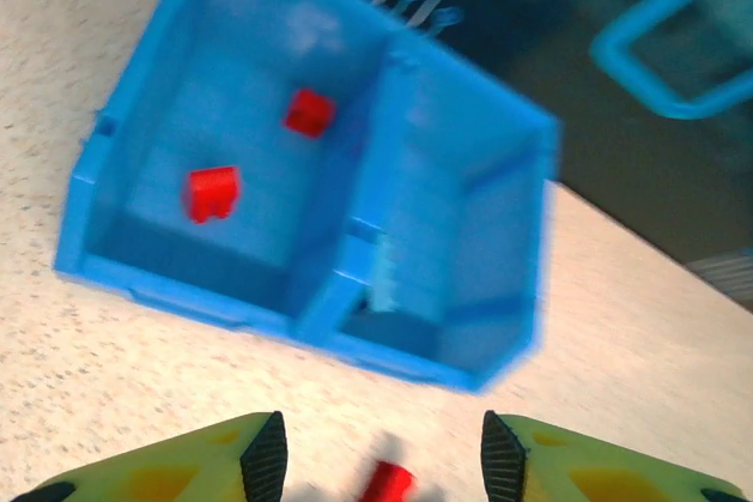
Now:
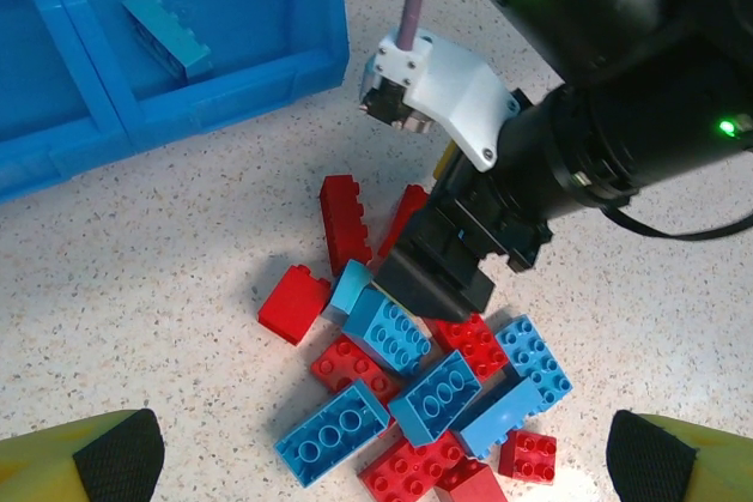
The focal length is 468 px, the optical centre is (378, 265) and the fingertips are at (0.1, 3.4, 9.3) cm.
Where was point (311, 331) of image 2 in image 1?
out of view
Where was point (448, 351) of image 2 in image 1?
out of view
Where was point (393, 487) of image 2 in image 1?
out of view
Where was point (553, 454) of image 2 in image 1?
out of view
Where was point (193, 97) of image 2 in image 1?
[359, 347]
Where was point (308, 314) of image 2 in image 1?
out of view
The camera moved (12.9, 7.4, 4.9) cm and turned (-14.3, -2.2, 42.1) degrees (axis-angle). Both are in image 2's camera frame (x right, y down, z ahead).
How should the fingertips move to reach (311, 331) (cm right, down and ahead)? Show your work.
Match in image 1: out of view, so can't triangulate
Depth by eye ≈ 31.9 cm
Right of the camera = (x − centre x) × depth / focal length = (311 − 378) × 31.9 / 468 = -4.6 cm
Down from the camera = (y − centre y) × depth / focal length = (331 − 265) × 31.9 / 468 = 4.5 cm
From the fingertips = (right, down, depth) − fingertips = (-4.6, 4.5, 31.9) − (0.1, 3.4, 9.3) = (-4.7, 1.1, 22.6) cm
Between the fingers? no
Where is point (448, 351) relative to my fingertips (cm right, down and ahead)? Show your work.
Match in image 1: out of view, so can't triangulate
Depth by eye ≈ 33.0 cm
Right of the camera = (x − centre x) × depth / focal length = (448 − 378) × 33.0 / 468 = 4.9 cm
Down from the camera = (y − centre y) × depth / focal length = (351 − 265) × 33.0 / 468 = 6.1 cm
From the fingertips = (right, down, depth) − fingertips = (4.9, 6.1, 33.0) − (0.1, 3.4, 9.3) = (4.8, 2.7, 23.7) cm
Between the fingers? no
